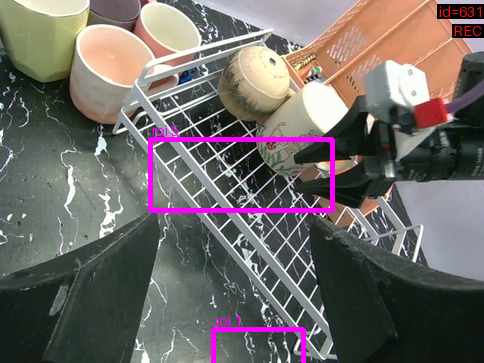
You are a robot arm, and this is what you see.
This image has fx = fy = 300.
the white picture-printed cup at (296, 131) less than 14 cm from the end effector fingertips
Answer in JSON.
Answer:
{"answer": false}
